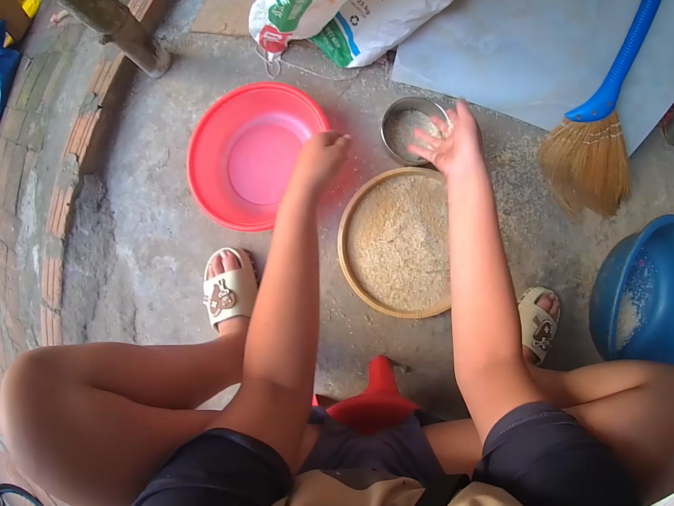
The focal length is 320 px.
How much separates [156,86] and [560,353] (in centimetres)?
109.9

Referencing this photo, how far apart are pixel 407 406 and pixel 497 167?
0.469 metres

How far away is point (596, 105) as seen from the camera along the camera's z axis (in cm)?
38.7

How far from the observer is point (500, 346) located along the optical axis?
295mm

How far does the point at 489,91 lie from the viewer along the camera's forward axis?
514 mm

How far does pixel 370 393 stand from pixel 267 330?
26.4 centimetres

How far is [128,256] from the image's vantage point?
60.8 centimetres

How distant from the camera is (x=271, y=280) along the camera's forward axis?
34.2 cm

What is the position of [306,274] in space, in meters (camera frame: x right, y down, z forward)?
(-0.033, 0.023, 0.351)

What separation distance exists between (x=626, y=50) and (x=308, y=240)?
58.6 cm

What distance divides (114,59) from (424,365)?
1.007m

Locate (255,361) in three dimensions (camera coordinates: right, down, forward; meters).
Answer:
(-0.086, 0.113, 0.312)

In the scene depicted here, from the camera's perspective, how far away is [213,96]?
58.6cm

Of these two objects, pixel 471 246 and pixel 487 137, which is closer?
pixel 471 246

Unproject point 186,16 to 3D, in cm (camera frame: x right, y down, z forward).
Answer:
(-40.9, -57.7, 57.8)

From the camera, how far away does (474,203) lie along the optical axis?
33.2 cm

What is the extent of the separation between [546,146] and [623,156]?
182 millimetres

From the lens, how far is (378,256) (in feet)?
1.880

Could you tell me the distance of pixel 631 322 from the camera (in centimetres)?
53.3

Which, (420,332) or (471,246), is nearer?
(471,246)

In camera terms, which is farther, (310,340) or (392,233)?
(392,233)
